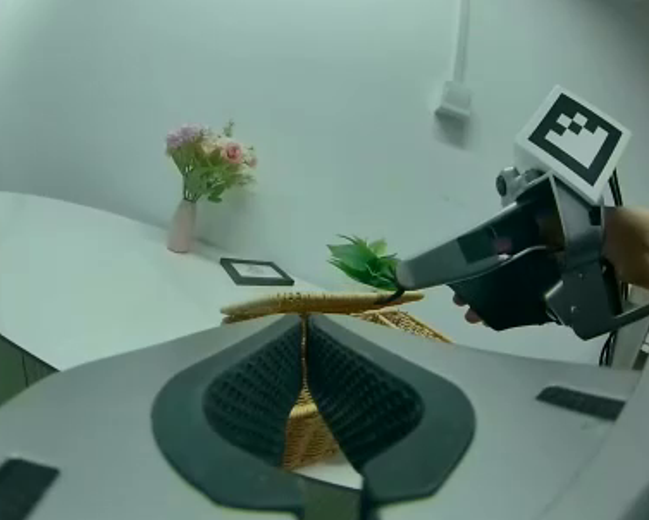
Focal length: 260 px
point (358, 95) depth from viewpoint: 62.2 cm
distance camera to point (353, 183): 67.9 cm
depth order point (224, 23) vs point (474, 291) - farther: Point (224, 23)
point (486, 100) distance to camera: 62.1 cm
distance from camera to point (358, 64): 60.0 cm
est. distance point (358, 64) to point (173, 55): 61.5 cm
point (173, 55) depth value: 58.8 cm
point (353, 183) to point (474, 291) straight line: 53.7 cm
